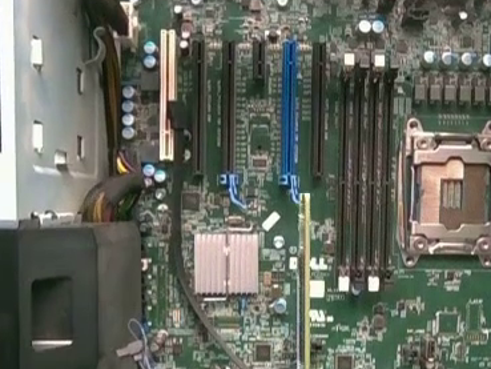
Prompt: If you wanted to hide one of these under the other, which would go underneath, the square silver processor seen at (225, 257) or the motherboard seen at (362, 101)?
Response: the square silver processor

Prompt: At the same range, which of the motherboard seen at (362, 101) or the square silver processor would return fewer points to a depth camera?
Response: the square silver processor

